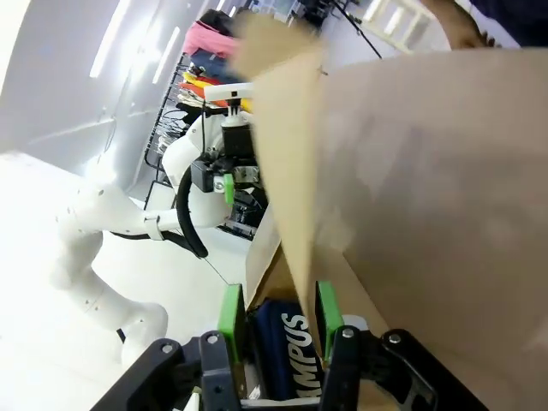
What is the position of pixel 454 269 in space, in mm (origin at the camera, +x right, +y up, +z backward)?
(140, -45, -212)

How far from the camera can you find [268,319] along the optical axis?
32.9 cm

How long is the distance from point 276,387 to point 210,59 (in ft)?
5.770

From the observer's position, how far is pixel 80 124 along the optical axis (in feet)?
9.116

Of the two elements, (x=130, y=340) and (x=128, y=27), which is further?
(x=128, y=27)

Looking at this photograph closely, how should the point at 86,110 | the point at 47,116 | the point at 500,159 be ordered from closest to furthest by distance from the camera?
the point at 500,159 → the point at 47,116 → the point at 86,110

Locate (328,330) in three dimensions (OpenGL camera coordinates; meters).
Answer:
(0.020, -0.045, -0.111)

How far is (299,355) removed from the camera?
29.5cm

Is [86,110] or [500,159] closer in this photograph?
[500,159]

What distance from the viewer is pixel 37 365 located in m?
1.656

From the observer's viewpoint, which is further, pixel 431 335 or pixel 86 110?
pixel 86 110

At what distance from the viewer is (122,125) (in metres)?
4.041

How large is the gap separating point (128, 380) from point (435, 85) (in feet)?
1.228

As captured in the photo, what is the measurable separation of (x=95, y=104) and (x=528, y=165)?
12.221ft

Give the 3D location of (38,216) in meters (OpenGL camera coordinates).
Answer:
(-1.521, -0.029, -1.593)

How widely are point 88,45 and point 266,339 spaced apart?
120.79 inches

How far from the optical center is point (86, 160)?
129.40 inches

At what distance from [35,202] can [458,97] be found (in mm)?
2156

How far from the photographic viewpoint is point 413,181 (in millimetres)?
298

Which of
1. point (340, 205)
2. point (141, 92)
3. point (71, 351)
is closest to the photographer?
point (340, 205)

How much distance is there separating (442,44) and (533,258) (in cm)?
199.6

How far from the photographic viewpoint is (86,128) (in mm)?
2961

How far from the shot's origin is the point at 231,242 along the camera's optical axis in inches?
79.32
